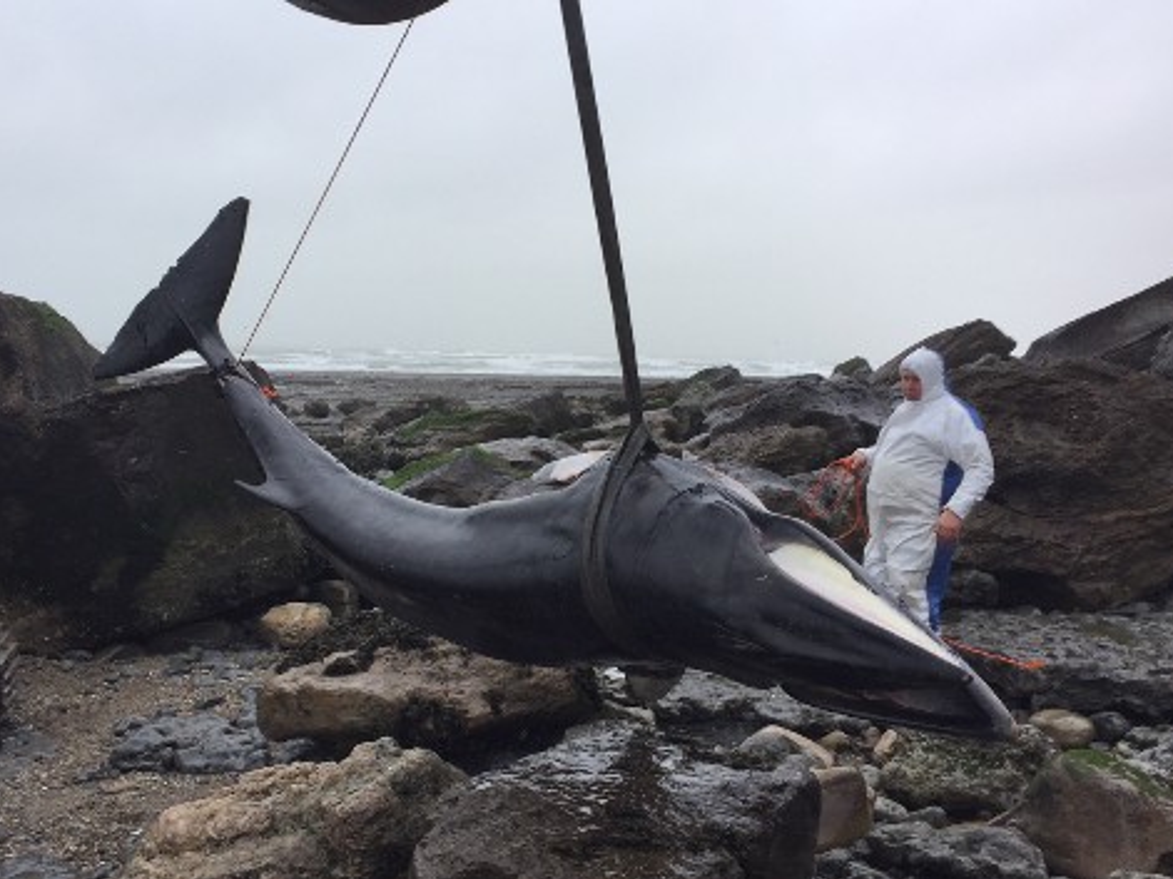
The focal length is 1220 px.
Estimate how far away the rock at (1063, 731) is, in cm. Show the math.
Edges: (1029, 717), (1094, 739)
Physical size ≈ 33.9 cm
Size in the image = √((1094 − 1029)² + (739 − 717)²) = 69 px
Depth = focal length × physical size / size in the image = 1220 × 33.9 / 69 = 599.4 cm
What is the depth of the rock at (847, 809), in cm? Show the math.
Edges: (842, 766), (842, 848)
Physical size ≈ 31.0 cm
Size in the image = 848 − 766 = 82 px
Depth = focal length × physical size / size in the image = 1220 × 31.0 / 82 = 461.2 cm
